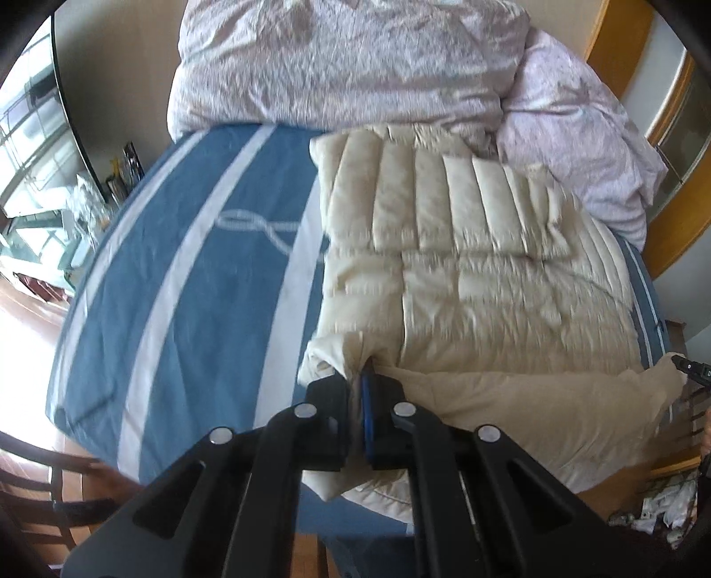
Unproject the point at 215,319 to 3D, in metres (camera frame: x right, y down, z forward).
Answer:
(-0.128, 0.026, 0.228)

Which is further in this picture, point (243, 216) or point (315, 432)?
point (243, 216)

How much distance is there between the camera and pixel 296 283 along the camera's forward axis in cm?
25.6

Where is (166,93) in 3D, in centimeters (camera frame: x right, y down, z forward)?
(-50.0, -52.6, 44.9)

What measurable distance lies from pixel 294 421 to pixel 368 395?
27 mm

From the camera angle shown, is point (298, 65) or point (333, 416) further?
point (298, 65)

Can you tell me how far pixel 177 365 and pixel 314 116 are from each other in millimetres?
405

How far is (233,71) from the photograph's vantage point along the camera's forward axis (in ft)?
1.024

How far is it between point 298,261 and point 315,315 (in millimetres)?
61

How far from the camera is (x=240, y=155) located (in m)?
0.353

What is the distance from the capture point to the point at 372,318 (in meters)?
0.227

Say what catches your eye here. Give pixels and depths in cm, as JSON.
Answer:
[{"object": "crumpled pale lilac duvet", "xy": [347, 66], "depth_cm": 33.1}]

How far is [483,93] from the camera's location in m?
0.352

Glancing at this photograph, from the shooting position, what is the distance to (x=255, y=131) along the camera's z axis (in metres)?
0.395

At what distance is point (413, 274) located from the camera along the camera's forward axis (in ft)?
0.843

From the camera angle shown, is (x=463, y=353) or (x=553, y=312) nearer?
(x=463, y=353)

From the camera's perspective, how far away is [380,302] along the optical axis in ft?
0.776

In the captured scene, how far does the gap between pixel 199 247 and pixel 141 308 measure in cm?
9.4
